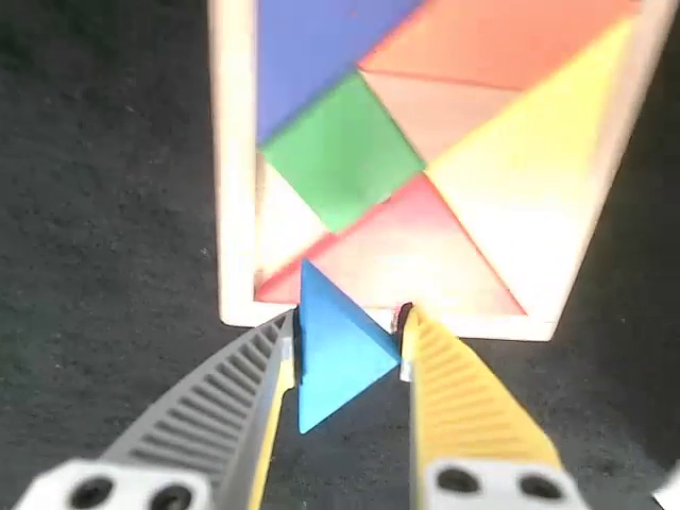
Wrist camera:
(1) Please compare the green square at pixel (342, 148) and the small blue triangle at pixel (335, 360) and say which is nearer to the camera.
Solution: The small blue triangle
(2) how far away is point (527, 262) from the camera in this shot
Solution: 16.9 cm
(3) How far away from the viewer does point (379, 35) sit?
Solution: 13.2 cm
(4) Tell me how far into the scene point (565, 310) sits, measured from the camera.
Solution: 18.3 cm
